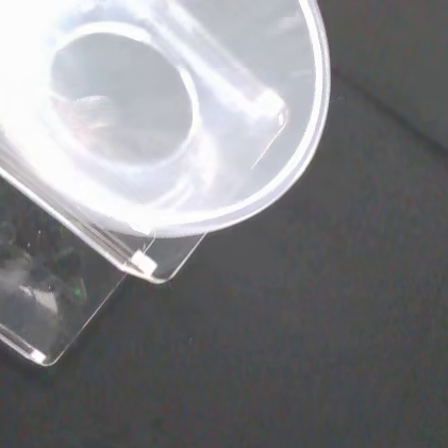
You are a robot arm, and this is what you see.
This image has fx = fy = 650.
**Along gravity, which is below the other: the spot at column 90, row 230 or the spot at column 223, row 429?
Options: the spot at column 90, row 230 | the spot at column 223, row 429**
the spot at column 223, row 429

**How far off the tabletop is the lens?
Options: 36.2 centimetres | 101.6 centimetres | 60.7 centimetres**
36.2 centimetres

